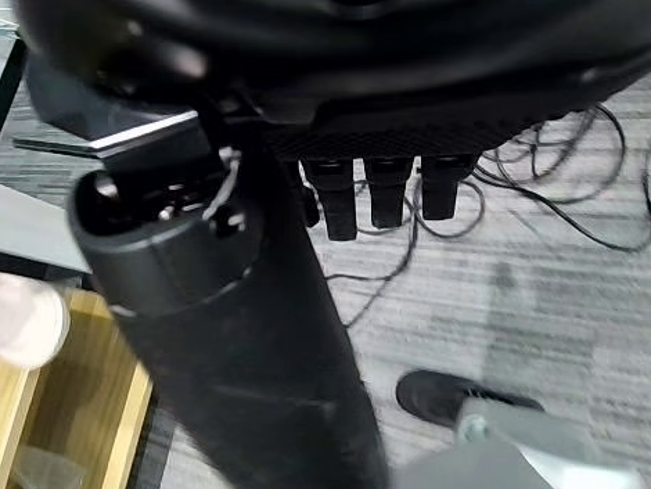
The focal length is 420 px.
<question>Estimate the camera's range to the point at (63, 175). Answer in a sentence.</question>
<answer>In camera coordinates, the point at (63, 175) has a depth of 104.6 cm.</answer>
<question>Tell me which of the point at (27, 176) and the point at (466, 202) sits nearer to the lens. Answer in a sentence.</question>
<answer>Of the point at (27, 176) and the point at (466, 202), the camera is closer to the point at (466, 202).</answer>
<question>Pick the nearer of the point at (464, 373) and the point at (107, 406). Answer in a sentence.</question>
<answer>Of the point at (464, 373) and the point at (107, 406), nearest the camera position is the point at (464, 373).</answer>
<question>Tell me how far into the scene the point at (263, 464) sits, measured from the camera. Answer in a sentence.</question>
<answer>In this image, the depth of the point at (263, 464) is roughly 8.1 cm.</answer>
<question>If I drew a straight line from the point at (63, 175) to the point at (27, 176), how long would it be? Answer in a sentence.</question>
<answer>Measured point to point, the point at (63, 175) and the point at (27, 176) are 14.6 cm apart.</answer>
